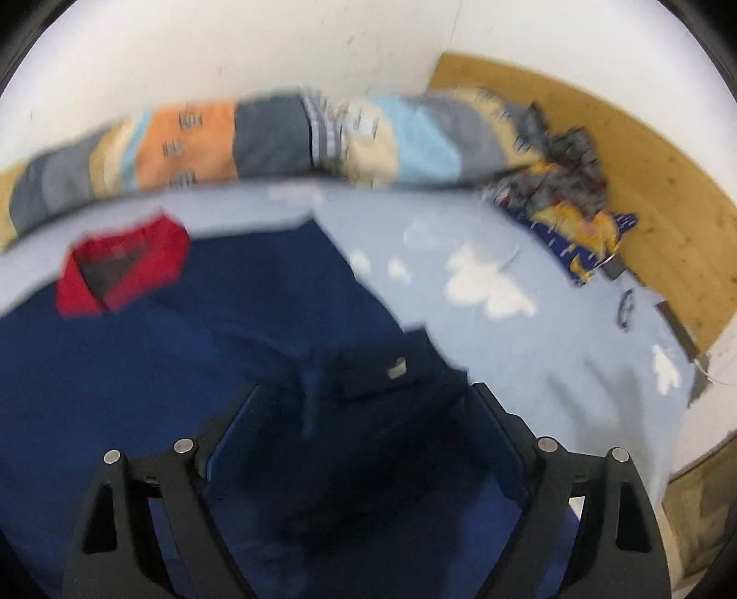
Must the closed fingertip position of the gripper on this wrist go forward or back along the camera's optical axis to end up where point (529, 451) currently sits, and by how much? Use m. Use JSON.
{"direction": "back", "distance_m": 0.067}

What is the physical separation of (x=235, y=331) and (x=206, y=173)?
0.34 metres

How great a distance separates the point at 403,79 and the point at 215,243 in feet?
3.65

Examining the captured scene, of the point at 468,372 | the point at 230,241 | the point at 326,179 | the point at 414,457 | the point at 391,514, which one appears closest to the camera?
the point at 391,514

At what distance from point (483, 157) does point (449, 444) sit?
552mm

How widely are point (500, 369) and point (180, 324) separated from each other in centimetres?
26.6

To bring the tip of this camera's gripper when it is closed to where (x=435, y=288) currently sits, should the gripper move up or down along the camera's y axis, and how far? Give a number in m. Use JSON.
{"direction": "up", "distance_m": 0.056}

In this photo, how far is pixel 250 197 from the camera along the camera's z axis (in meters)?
0.36

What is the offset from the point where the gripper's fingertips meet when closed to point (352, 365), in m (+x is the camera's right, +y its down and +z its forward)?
(-0.009, 0.003, 0.057)

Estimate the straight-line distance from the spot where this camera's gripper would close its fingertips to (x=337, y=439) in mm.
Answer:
47

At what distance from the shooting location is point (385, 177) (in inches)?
18.88

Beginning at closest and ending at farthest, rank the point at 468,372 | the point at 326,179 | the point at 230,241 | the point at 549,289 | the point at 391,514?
the point at 391,514, the point at 468,372, the point at 230,241, the point at 549,289, the point at 326,179

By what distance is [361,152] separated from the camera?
0.43 metres

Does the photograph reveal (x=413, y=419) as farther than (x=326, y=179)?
No

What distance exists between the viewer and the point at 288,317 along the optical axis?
0.686 feet

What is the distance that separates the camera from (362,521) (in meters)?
0.12

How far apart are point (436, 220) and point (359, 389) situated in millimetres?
321

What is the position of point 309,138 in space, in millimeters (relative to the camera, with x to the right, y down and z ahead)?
(-89, -268, 382)

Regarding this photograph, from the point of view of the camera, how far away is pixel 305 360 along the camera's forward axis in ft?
0.60

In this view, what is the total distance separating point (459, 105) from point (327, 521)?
2.420 ft

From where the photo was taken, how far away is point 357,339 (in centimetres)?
20.7

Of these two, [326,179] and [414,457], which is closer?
[414,457]

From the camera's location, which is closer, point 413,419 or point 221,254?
point 413,419

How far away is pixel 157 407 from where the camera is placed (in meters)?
0.14

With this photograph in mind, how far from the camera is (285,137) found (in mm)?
373

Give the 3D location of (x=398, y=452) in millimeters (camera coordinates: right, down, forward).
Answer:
(19, 85, 152)

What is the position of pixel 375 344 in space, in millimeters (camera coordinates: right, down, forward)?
(6, 26, 204)
